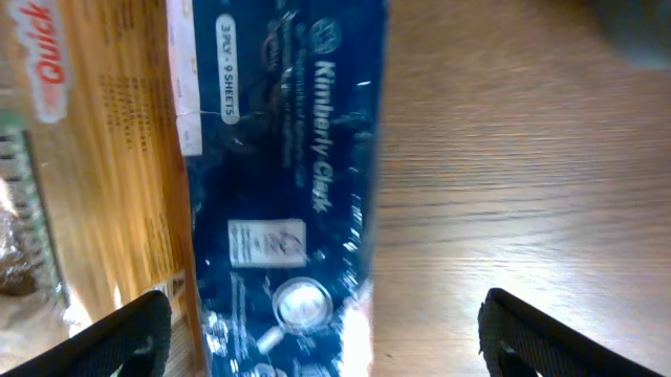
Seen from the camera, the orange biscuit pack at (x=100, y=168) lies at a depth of 4.3 inches.
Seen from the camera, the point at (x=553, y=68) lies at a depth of 6.4 inches.
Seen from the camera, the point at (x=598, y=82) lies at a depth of 6.5 inches.
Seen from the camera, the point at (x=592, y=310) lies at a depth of 7.9 inches.
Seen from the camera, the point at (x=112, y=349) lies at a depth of 2.5 inches.
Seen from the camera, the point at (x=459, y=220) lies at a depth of 7.1 inches.
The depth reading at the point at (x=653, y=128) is 6.7 inches.
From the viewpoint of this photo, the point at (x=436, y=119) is 6.6 inches away.
